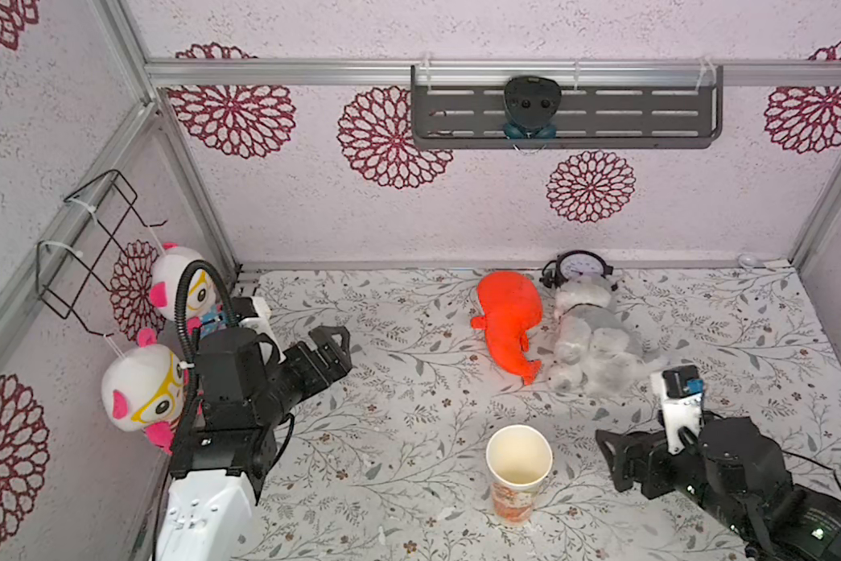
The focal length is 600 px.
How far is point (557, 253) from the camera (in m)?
1.252
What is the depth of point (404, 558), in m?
0.866
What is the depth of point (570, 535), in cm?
88.6
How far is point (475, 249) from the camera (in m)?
1.262
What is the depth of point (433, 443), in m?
0.983
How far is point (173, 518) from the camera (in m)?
0.502
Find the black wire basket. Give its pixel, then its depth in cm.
(78, 267), 76.9 cm
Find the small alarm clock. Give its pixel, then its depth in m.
(569, 264), 1.216 m
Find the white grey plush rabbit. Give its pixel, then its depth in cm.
(594, 352), 96.6 cm
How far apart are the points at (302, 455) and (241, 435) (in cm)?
41.1
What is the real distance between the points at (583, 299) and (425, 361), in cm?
30.5
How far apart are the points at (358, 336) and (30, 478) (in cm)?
53.0
